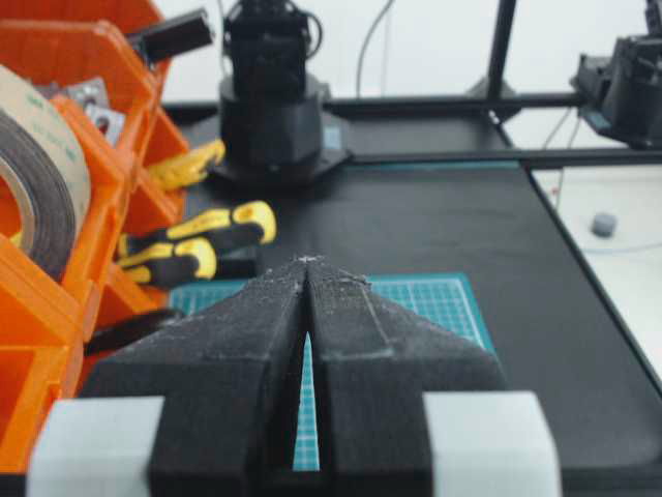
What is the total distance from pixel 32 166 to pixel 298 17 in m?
0.513

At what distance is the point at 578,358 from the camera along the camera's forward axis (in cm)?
60.0

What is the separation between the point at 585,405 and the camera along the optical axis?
557 mm

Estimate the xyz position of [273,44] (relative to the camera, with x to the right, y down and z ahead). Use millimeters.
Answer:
(-50, -218, 715)

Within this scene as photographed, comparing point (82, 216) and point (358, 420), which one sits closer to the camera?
point (358, 420)

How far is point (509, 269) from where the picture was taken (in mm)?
703

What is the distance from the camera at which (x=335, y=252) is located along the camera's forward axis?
2.362ft

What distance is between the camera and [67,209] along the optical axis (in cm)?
25.8

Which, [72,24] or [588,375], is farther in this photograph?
[588,375]

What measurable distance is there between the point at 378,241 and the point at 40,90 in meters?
0.441

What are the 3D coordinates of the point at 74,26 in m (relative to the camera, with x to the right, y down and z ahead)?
(-0.142, -0.126, 0.380)

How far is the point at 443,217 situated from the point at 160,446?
0.734 meters

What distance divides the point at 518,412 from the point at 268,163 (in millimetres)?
759

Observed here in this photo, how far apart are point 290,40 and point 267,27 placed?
0.094ft

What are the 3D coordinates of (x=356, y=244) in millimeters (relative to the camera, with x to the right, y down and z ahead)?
(41, 1, 732)

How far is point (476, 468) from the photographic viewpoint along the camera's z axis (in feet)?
0.208

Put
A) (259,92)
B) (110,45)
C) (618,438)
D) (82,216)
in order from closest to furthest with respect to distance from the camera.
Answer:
(82,216) < (110,45) < (618,438) < (259,92)

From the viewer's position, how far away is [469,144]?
36.87 inches

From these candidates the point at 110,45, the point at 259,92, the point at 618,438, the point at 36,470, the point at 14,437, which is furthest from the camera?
the point at 259,92

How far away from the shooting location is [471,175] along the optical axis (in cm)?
86.0

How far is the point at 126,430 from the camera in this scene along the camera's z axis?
0.217ft

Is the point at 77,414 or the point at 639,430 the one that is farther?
the point at 639,430

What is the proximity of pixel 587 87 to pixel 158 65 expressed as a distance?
820 mm
